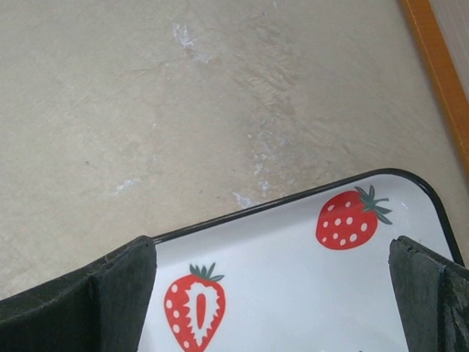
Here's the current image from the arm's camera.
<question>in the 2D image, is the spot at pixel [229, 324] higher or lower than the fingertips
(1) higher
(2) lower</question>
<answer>2</answer>
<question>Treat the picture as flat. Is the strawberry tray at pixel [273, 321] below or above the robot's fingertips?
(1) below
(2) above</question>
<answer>1</answer>
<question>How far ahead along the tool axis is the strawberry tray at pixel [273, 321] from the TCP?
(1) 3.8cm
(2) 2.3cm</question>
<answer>1</answer>
